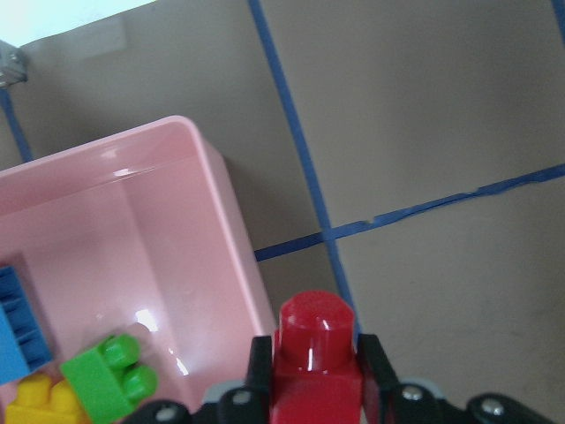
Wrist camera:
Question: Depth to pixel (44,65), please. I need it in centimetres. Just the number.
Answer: 36.4

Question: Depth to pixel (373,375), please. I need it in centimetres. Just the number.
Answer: 12.5

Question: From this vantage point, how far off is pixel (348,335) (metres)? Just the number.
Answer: 0.146

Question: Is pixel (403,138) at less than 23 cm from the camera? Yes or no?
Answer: no

